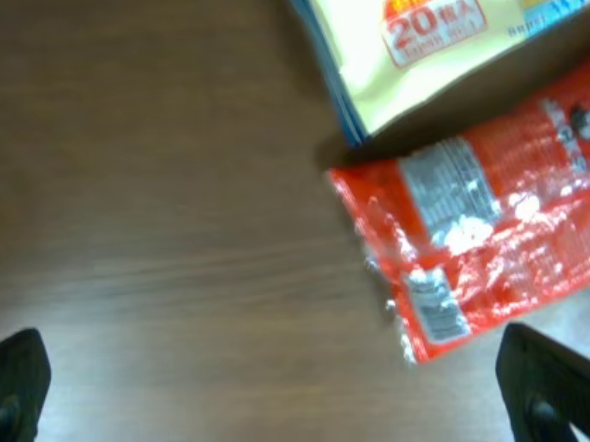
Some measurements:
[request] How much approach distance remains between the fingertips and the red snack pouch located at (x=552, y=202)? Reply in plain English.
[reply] Depth-wise, along the approach, the red snack pouch located at (x=552, y=202) lies in front of the fingers by 10.6 cm.
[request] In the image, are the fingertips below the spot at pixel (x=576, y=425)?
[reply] No.
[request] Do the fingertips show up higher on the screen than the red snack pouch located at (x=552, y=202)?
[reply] No.
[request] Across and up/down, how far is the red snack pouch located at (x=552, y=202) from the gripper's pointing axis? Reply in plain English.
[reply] The in-plane displacement from the gripper axis to the red snack pouch located at (x=552, y=202) amounts to 12.1 cm to the right and 2.1 cm down.
